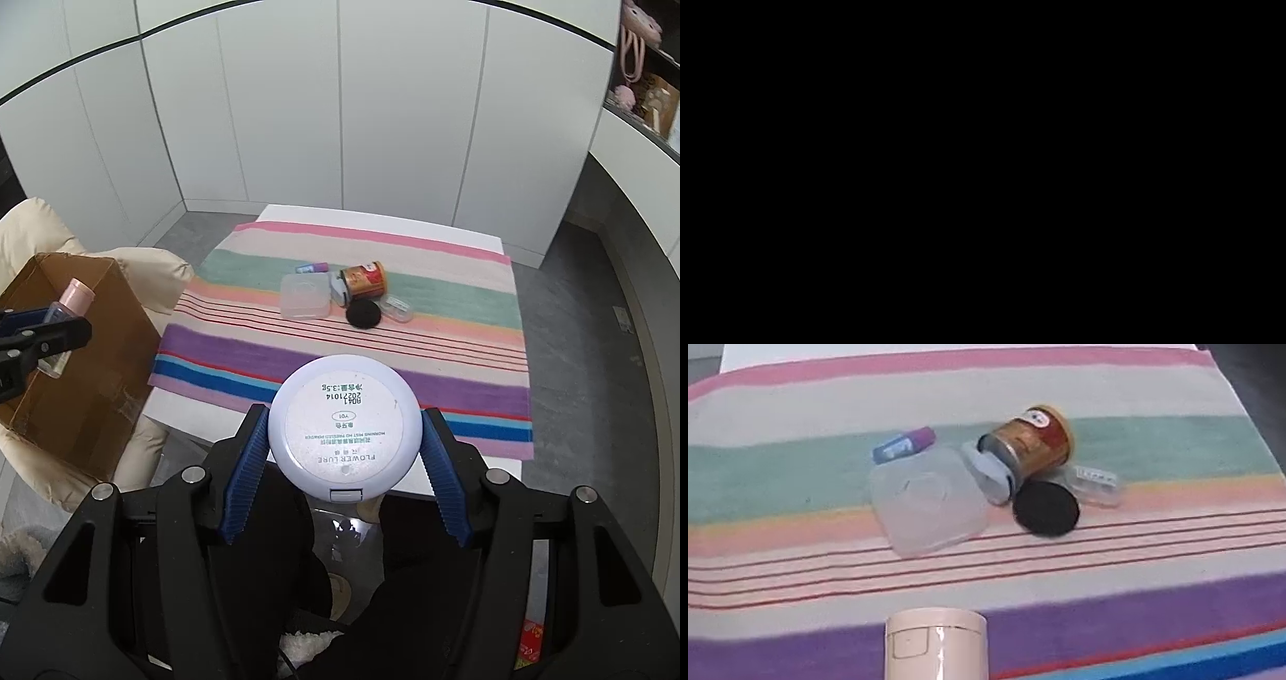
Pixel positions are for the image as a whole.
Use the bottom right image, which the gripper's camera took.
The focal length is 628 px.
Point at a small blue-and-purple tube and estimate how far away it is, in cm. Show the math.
Position in the image: (905, 443)
Endpoints: (871, 459), (935, 434)
Size in pixels = √((935 − 871)² + (459 − 434)²) = 69 px
Physical size ≈ 6.1 cm
Depth = focal length × physical size / size in pixels = 628 × 6.1 / 69 = 55.5 cm
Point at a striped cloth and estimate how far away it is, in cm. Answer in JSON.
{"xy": [1138, 616], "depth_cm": 46.4}
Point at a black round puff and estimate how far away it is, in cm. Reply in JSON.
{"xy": [1046, 504], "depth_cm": 50.8}
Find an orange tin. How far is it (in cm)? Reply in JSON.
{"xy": [1031, 441], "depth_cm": 48.7}
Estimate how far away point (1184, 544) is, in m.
0.504
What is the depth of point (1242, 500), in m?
0.538
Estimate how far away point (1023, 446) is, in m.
0.484
